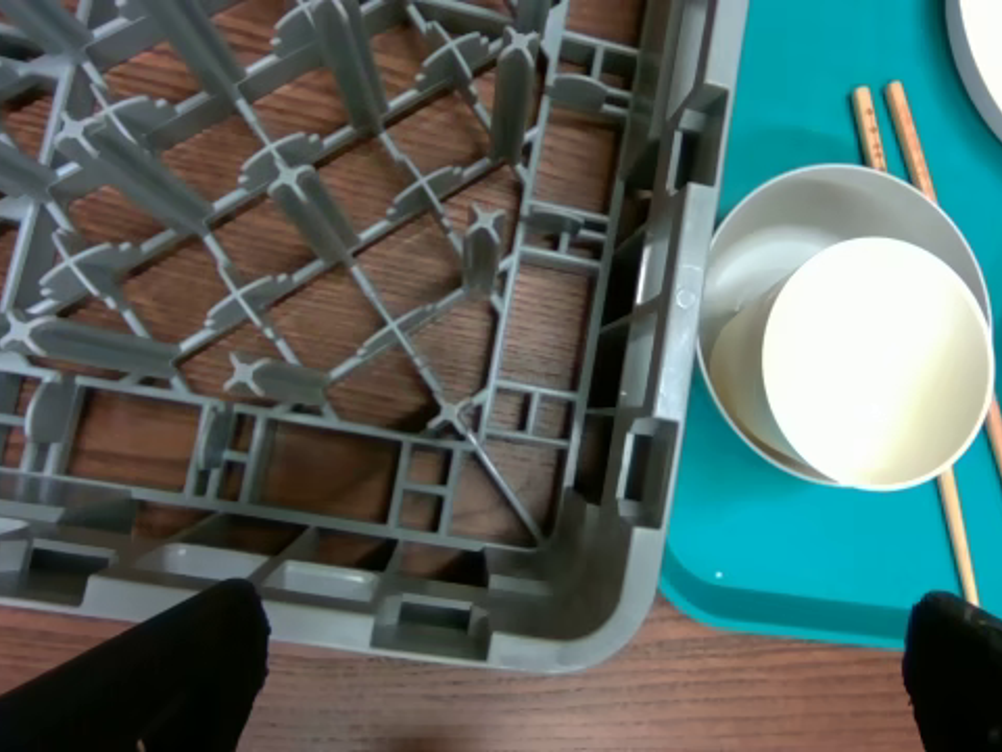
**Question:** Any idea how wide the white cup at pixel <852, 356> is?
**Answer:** 79 mm

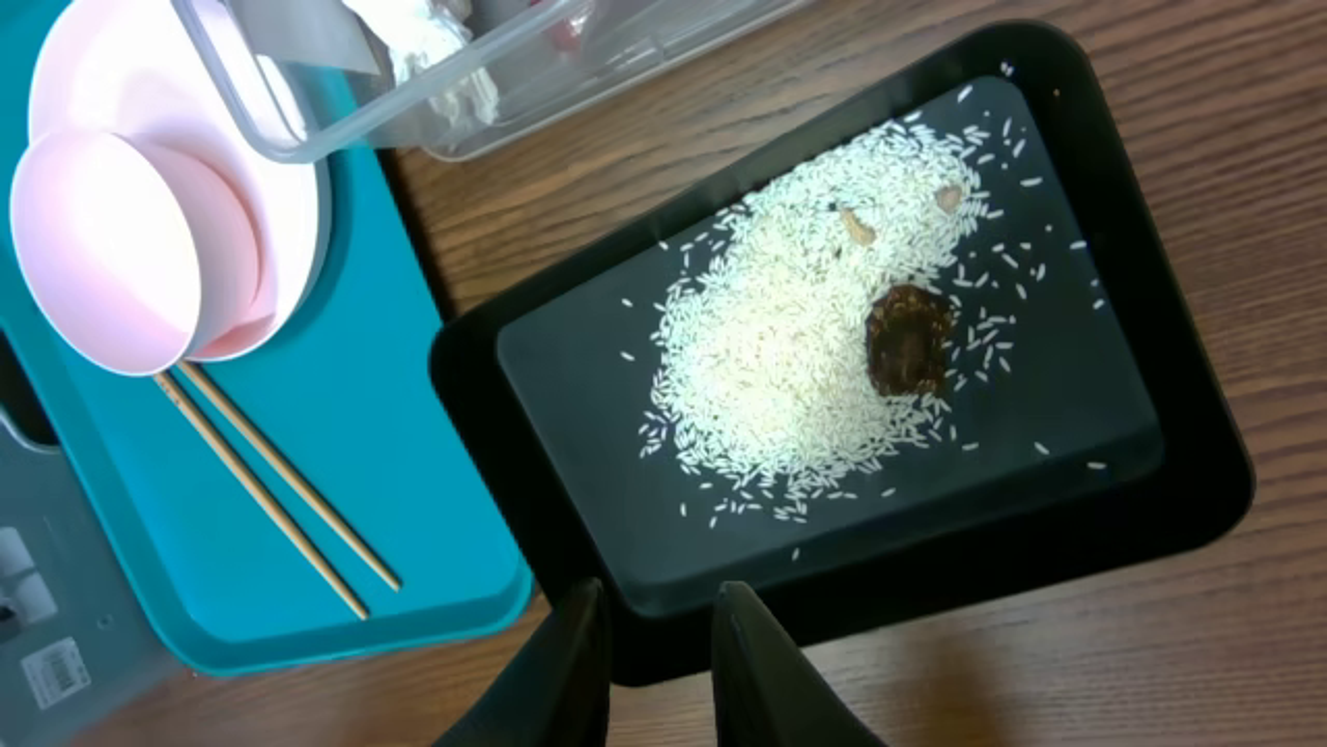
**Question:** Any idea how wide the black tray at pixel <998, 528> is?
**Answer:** 192 mm

